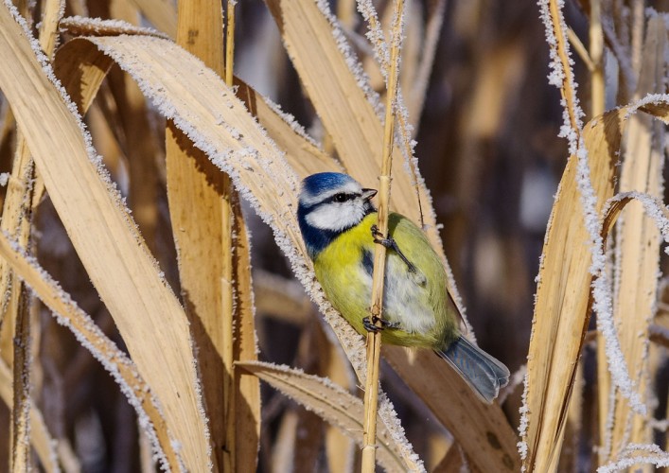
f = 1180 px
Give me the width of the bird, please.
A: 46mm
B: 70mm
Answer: A
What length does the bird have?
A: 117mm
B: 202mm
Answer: A
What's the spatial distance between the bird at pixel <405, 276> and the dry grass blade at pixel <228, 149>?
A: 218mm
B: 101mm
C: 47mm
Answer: B
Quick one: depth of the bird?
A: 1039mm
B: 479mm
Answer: B
